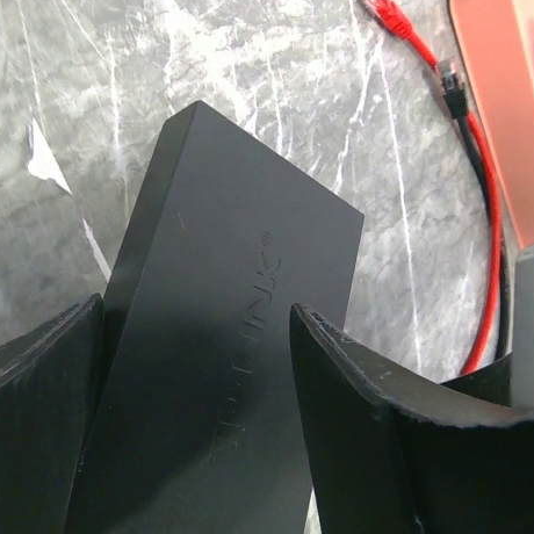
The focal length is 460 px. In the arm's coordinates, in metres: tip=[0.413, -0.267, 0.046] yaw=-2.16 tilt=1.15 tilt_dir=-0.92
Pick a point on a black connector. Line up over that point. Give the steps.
Black connector: pixel (449, 78)
Where the gripper would land: (197, 312)
Offset right in the picture ~ 0.213 m
Offset up in the picture ~ 0.167 m
Picture right, in the arm's axes = (cos(yaw), sin(yaw)) = (cos(-2.16), sin(-2.16)) = (-0.556, -0.831)
Picture up, in the arm's axes = (-sin(yaw), cos(yaw)) = (0.831, -0.556)
Move = offset right * picture right + offset up * picture up = 0.213 * (-0.556, -0.831) + 0.167 * (0.831, -0.556) = (0.020, -0.270) m
Goal = tip + move = (0.413, -0.267) + (0.020, -0.270) = (0.433, -0.537) m
Distance to move = sqrt(0.020**2 + (-0.270)**2) = 0.271 m
Lined up to begin with (within 0.02 m)? 0.271 >= 0.02, so no
